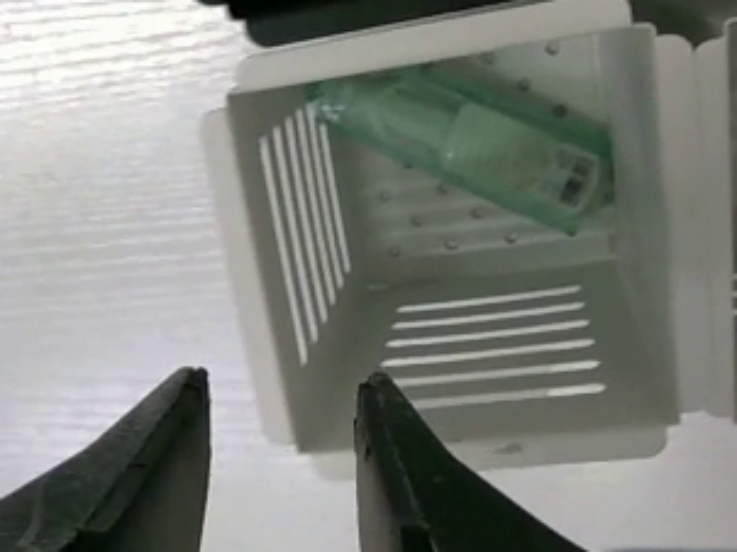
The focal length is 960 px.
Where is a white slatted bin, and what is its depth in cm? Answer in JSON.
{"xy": [535, 343], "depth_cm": 22.7}
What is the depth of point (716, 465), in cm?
29.0
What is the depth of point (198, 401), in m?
0.133
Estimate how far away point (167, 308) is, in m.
0.305
